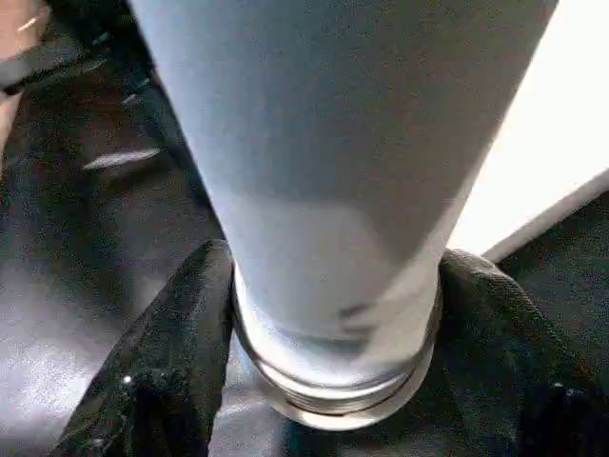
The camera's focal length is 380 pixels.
distance from camera to the surface at (600,414)	5.4 cm
